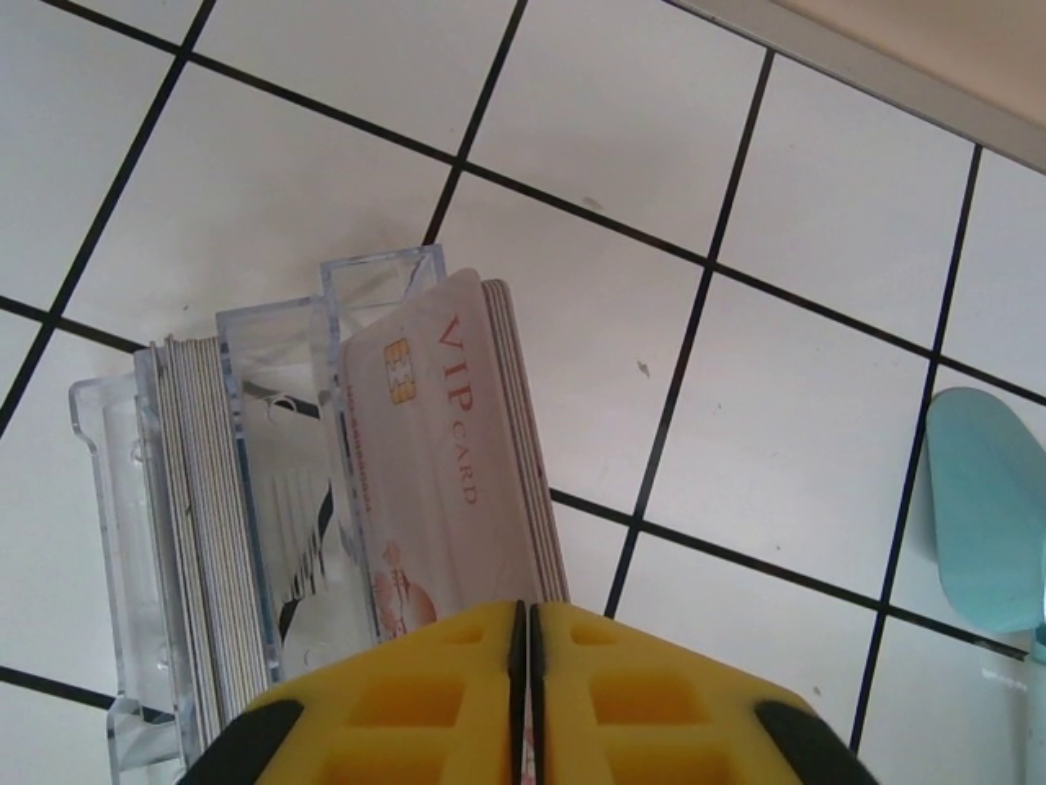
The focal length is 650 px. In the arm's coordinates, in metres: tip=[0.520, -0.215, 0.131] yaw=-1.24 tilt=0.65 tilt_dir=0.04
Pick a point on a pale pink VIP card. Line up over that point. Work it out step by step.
Pale pink VIP card: pixel (442, 506)
Going straight down, the gripper lands at: (446, 560)
Offset right in the image ≈ -0.012 m
Offset up in the image ≈ 0.018 m
Image right, in the arm's axes = (cos(yaw), sin(yaw)) = (cos(-1.24), sin(-1.24)) = (0.325, -0.946)
Image up, in the arm's axes = (-sin(yaw), cos(yaw)) = (0.946, 0.325)
Move = offset right × image right + offset up × image up = -0.012 × (0.325, -0.946) + 0.018 × (0.946, 0.325) = (0.013, 0.017) m
Target = tip + move = (0.520, -0.215) + (0.013, 0.017) = (0.533, -0.198) m
Distance to move = √(0.013² + 0.017²) = 0.021 m
Lined up already (within 0.02 m)? 0.021 ≥ 0.02, so no
